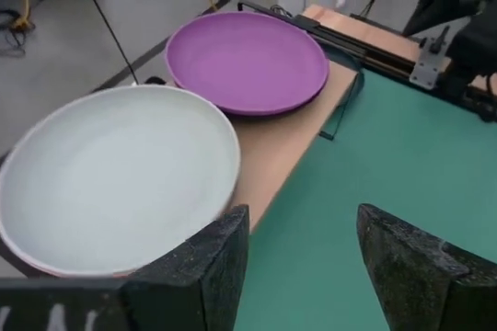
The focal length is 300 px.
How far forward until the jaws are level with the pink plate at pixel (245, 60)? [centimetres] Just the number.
30.5
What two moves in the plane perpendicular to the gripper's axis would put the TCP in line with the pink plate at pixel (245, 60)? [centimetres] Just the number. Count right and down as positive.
-5.2, -5.6
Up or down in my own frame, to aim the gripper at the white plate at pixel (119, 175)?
down
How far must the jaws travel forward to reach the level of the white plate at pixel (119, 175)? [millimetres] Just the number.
160
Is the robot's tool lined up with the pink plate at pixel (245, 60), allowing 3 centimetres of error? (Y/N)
N
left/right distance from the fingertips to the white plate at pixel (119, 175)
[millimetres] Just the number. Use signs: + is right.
-158
